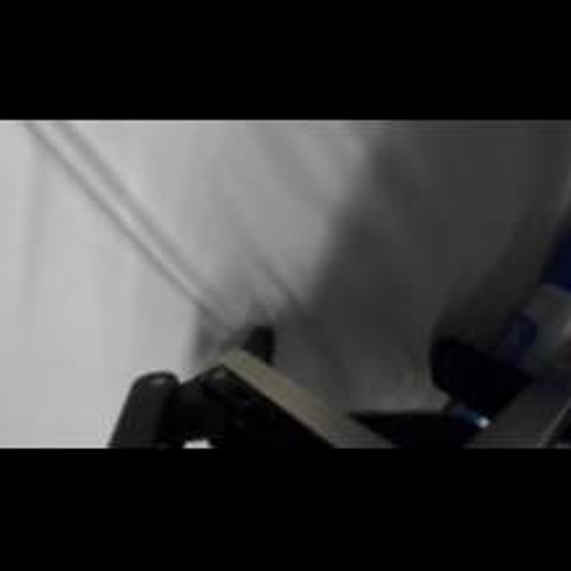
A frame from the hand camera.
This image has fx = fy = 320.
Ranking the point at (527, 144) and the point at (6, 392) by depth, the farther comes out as the point at (6, 392).
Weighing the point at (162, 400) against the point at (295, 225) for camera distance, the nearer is the point at (162, 400).
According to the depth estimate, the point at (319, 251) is 13.0 cm from the camera.
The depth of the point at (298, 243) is 13.0 cm.
